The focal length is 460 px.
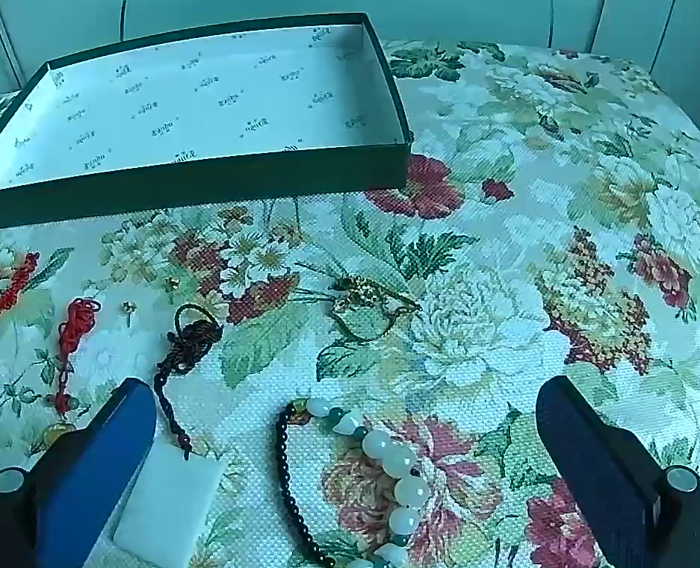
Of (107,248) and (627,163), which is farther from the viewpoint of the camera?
(627,163)

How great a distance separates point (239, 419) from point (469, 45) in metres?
0.41

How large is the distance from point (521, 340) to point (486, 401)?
0.126 ft

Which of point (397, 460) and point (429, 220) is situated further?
point (429, 220)

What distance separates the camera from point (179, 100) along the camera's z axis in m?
0.35

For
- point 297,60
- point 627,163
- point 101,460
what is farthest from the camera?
point 297,60

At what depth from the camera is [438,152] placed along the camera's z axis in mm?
304

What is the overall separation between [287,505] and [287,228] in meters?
0.15

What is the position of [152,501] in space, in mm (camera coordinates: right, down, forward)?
(-83, 94, 167)

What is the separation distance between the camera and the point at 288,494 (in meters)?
0.17

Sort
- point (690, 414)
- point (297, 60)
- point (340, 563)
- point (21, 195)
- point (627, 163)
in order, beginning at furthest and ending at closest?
point (297, 60)
point (627, 163)
point (21, 195)
point (690, 414)
point (340, 563)

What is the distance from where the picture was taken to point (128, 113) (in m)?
0.34

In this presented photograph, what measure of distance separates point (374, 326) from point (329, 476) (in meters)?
0.08

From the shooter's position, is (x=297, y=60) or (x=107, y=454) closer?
(x=107, y=454)

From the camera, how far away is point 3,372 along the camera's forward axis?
0.663 ft

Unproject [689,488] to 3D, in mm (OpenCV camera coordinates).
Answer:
(59, 37, 58)

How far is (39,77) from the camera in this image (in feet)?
1.14

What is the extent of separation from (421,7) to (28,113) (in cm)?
41.4

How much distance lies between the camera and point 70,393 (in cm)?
19.8

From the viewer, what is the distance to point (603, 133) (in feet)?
1.06

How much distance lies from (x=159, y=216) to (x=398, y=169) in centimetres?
15.1

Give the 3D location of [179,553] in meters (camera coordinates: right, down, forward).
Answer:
(-0.068, 0.111, 0.155)

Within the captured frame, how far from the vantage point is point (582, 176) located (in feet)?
0.96
